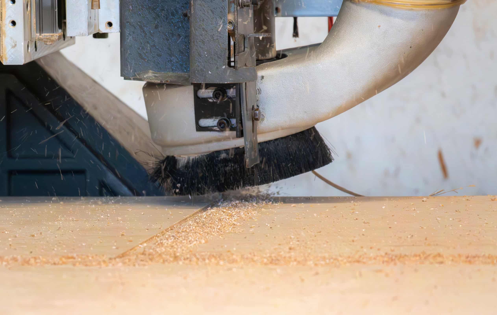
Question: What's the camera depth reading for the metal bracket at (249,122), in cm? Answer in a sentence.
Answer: In this image, the depth of the metal bracket at (249,122) is roughly 87.4 cm.

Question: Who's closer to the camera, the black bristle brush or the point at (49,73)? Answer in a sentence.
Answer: Out of the black bristle brush and the point at (49,73), closest to the camera is the black bristle brush.

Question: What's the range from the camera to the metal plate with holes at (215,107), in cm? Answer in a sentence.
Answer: Looking through the camera, the metal plate with holes at (215,107) is about 89.9 cm away.

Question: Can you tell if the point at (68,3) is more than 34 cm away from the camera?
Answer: yes

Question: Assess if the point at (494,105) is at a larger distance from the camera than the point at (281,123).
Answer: yes

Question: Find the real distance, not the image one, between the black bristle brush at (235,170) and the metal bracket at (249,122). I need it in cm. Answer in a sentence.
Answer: distance from the black bristle brush at (235,170) to the metal bracket at (249,122) is roughly 8.6 cm

